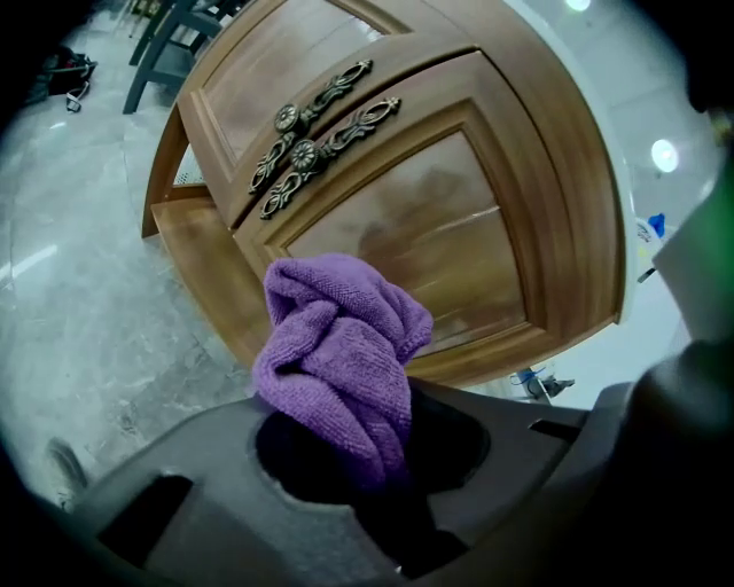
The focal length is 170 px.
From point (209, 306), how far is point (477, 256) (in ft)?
1.568

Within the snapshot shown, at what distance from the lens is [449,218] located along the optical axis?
114 millimetres

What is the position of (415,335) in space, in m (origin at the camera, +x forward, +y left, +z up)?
(0.088, -0.026, -0.024)

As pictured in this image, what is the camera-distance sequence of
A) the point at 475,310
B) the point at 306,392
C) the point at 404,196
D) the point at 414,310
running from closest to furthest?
the point at 306,392 < the point at 414,310 < the point at 404,196 < the point at 475,310

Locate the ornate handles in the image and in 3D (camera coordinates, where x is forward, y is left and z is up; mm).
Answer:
(305, 155), at (94, 40, 89)

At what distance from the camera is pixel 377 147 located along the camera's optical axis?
3.97 inches

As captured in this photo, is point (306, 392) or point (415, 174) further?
point (415, 174)

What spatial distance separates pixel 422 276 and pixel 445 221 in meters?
0.047

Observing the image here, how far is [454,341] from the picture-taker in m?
0.155

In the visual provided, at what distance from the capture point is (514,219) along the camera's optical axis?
98mm

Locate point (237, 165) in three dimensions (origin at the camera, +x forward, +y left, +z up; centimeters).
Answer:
(12.6, 12.7, 12.3)

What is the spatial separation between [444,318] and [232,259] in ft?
1.626

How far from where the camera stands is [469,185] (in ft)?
0.330

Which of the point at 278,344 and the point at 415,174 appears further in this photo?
the point at 415,174

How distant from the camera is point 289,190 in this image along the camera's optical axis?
12.4cm

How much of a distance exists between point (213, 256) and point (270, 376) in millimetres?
457

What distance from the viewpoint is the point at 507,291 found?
0.403ft

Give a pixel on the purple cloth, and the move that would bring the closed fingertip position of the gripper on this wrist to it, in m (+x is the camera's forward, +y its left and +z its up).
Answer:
[337, 355], offset (-0.041, 0.020, 0.026)

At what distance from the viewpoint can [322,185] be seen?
121mm
